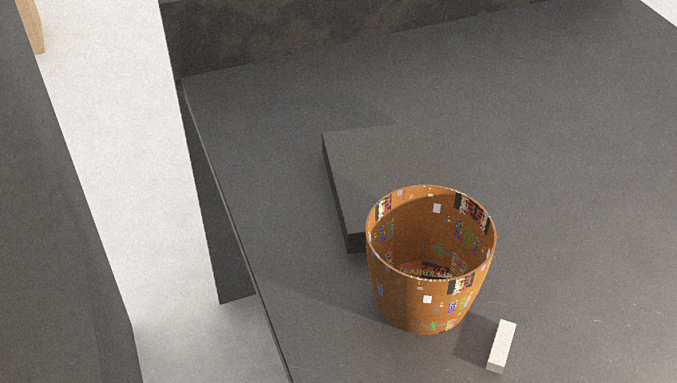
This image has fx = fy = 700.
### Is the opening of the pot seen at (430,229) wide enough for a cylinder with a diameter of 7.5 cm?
Yes.

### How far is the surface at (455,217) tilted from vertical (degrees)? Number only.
6

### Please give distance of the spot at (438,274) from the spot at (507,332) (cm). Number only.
13.6

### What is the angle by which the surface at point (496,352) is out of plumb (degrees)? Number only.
90

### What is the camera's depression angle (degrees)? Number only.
45

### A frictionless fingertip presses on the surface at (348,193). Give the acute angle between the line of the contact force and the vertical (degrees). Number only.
0

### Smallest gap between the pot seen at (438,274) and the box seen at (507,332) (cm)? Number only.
4.2

